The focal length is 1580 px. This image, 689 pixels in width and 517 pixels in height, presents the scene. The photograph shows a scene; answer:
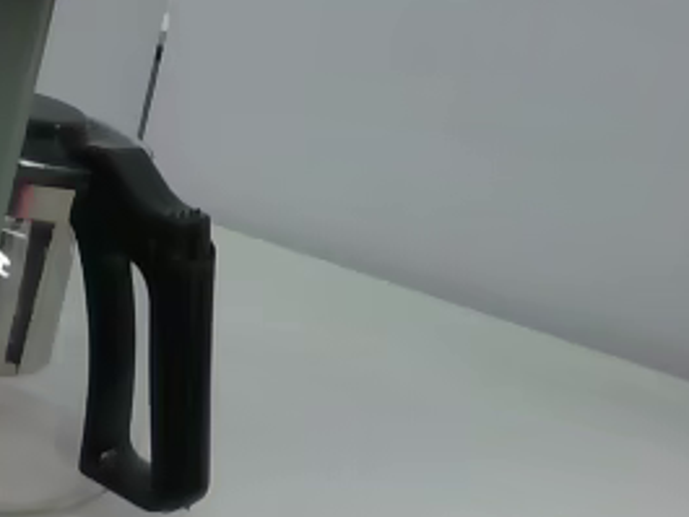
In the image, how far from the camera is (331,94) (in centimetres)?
87.3

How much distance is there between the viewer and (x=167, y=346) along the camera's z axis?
1.539 ft

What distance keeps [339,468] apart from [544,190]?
30.0 centimetres

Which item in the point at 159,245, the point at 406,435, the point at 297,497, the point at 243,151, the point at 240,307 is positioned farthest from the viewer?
the point at 243,151

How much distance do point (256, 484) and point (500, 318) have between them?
0.320 metres

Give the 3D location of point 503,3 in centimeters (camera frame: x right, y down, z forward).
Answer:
(8.4, -13.5, 83.9)

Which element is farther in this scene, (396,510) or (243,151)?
(243,151)

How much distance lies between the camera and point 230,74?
885 mm

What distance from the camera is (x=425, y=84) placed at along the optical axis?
0.859 metres

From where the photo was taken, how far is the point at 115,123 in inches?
34.61

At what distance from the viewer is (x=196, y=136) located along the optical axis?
2.948 feet

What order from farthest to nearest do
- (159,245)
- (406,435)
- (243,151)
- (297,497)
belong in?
(243,151) → (406,435) → (297,497) → (159,245)

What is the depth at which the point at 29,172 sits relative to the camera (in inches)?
18.32

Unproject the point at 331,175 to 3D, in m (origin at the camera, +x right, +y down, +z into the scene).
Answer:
(-0.007, -0.047, 0.883)

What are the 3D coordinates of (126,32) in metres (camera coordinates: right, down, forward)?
(-0.119, -0.124, 0.856)

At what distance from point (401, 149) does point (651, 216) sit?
0.138 m

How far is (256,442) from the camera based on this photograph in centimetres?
60.6

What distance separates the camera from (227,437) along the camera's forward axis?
0.602 metres

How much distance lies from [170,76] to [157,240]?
446mm

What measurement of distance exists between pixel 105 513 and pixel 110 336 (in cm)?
6.6

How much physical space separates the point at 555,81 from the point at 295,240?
172 mm

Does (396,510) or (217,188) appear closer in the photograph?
(396,510)

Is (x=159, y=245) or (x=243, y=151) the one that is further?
(x=243, y=151)
